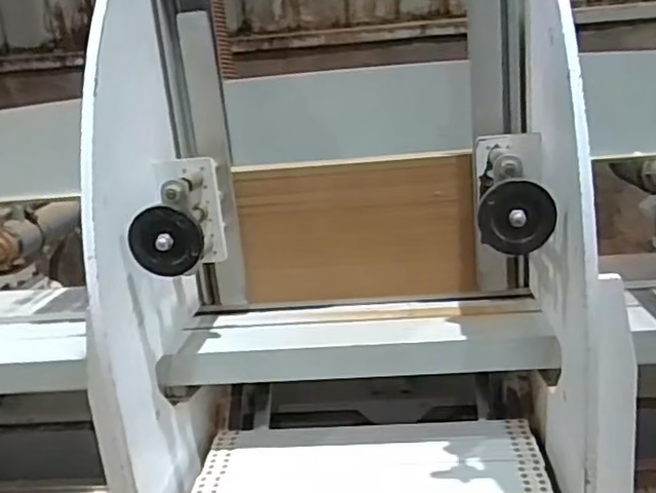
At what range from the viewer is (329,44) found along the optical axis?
2425mm

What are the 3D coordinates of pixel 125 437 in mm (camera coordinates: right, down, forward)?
(-206, 194, 668)

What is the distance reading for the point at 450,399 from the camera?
1.058 m

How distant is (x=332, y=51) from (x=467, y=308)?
5.917ft

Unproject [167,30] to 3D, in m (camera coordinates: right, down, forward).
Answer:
(-0.201, -0.273, 0.805)

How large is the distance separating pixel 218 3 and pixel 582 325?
2.088m

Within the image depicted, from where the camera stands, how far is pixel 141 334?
713 millimetres

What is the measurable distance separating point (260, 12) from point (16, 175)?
5.572 feet

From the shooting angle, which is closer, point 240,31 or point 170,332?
point 170,332

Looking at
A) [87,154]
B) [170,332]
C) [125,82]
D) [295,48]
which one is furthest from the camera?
[295,48]

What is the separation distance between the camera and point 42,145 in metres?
1.042

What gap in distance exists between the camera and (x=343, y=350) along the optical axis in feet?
2.671

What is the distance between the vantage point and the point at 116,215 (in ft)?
2.190

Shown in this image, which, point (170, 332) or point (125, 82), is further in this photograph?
point (170, 332)

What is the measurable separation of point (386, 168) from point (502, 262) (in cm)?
20.1

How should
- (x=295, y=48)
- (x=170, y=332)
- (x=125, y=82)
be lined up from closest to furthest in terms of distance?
(x=125, y=82)
(x=170, y=332)
(x=295, y=48)

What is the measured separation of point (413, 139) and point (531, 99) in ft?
0.835

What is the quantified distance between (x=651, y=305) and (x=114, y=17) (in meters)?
0.730

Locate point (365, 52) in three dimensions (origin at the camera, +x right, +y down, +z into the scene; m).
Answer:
(0.147, -0.745, 2.422)

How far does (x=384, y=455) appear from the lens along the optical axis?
0.808 metres

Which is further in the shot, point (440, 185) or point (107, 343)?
point (440, 185)

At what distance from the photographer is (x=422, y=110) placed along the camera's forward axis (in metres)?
0.953

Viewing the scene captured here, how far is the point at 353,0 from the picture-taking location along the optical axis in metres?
2.461
